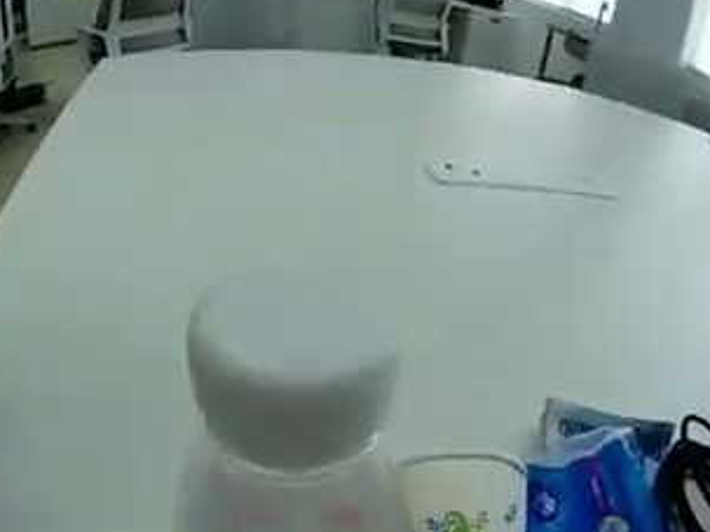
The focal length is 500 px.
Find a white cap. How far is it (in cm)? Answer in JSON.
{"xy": [291, 359], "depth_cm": 6.2}
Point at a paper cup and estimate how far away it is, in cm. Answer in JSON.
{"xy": [462, 500], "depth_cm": 17.4}
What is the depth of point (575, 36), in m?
2.289
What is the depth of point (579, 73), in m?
2.510
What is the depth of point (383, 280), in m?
0.364
